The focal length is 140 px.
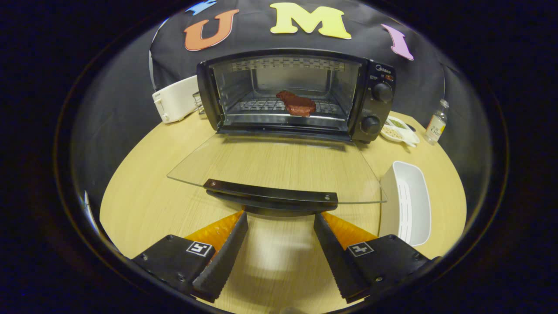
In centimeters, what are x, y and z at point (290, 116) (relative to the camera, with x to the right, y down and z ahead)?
(1.4, -9.8, 26.6)

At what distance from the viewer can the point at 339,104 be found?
27.8 centimetres

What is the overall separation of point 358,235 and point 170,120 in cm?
60.5

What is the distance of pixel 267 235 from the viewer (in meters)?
0.135

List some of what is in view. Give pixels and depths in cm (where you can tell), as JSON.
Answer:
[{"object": "wire rack", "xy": [261, 105]}, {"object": "white toaster", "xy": [176, 99], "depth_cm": 33.2}, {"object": "white tray", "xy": [407, 205]}, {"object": "small white dish", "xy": [398, 131], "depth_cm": 28.2}, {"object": "wooden table", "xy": [144, 191]}, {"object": "black door handle", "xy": [271, 196], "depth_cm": 12.7}]

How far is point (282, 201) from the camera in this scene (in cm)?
12.7

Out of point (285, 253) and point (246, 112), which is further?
point (246, 112)

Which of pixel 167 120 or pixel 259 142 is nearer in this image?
pixel 259 142

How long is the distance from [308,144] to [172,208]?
0.910ft

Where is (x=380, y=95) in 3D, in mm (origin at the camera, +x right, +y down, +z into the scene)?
(154, -116, 156)

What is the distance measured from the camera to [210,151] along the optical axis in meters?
0.260

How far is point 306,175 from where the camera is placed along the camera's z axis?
0.204 meters

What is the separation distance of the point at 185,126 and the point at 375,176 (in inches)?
20.50

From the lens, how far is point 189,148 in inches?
10.74

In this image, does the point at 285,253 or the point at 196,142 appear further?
the point at 196,142

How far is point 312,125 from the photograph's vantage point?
0.827ft

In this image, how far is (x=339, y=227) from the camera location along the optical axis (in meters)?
0.103

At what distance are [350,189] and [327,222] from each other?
8.5 cm
